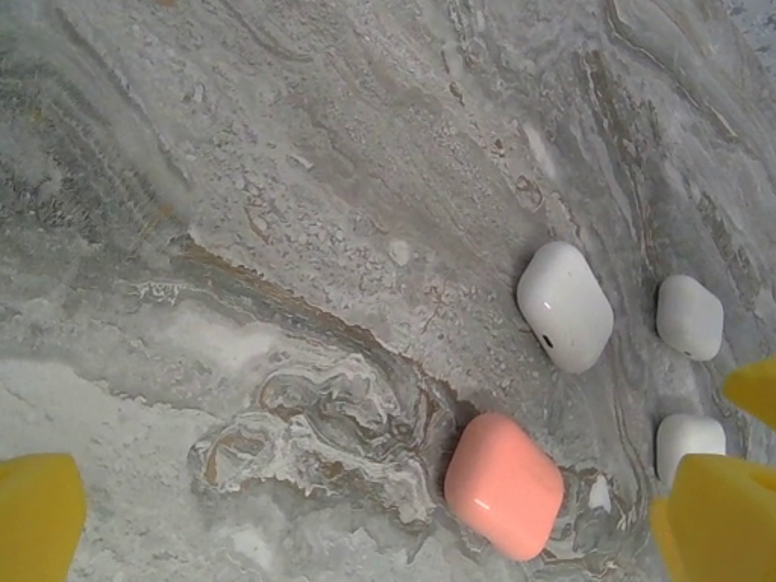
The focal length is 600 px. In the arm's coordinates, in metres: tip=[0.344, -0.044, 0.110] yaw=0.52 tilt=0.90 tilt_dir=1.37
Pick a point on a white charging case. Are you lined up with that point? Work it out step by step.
White charging case: pixel (563, 305)
Where the gripper would land if lowered straight down: (155, 437)
Offset right in the image ≈ 0.174 m
Offset up in the image ≈ 0.048 m
Image right, in the arm's axes = (cos(yaw), sin(yaw)) = (cos(0.52), sin(0.52)) = (0.868, 0.497)
Image up, in the arm's axes = (-sin(yaw), cos(yaw)) = (-0.497, 0.868)
Move = offset right * image right + offset up * image up = 0.174 * (0.868, 0.497) + 0.048 * (-0.497, 0.868) = (0.127, 0.128) m
Goal = tip + move = (0.344, -0.044) + (0.127, 0.128) = (0.471, 0.084) m
Length of the move = sqrt(0.127^2 + 0.128^2) = 0.180 m
Lined up (within 0.02 m)? 0.180 >= 0.02, so no
